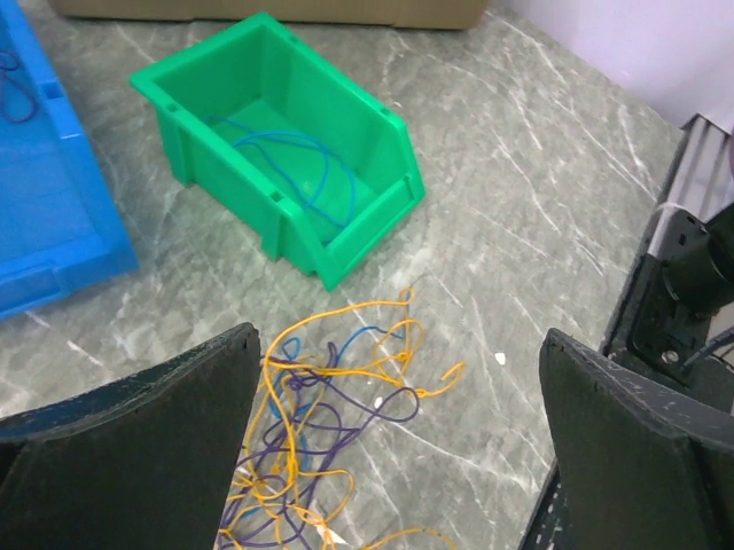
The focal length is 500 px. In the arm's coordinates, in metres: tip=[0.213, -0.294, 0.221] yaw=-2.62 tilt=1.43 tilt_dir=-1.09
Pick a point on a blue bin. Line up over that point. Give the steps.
Blue bin: pixel (30, 235)
Spot straight below the gripper: (314, 461)
Offset right in the image ≈ -0.202 m
Offset up in the image ≈ 0.126 m
Image right, in the arm's axes = (cos(yaw), sin(yaw)) = (cos(-2.62), sin(-2.62)) = (-0.867, -0.498)
Image up, in the arm's axes = (-sin(yaw), cos(yaw)) = (0.498, -0.867)
Move = offset right × image right + offset up × image up = -0.202 × (-0.867, -0.498) + 0.126 × (0.498, -0.867) = (0.238, -0.009) m
New position = tip + move = (0.213, -0.294) + (0.238, -0.009) = (0.451, -0.303) m
Distance to move = √(0.238² + (-0.009)²) = 0.238 m
Lined up before the move (within 0.02 m)? 0.238 ≥ 0.02, so no
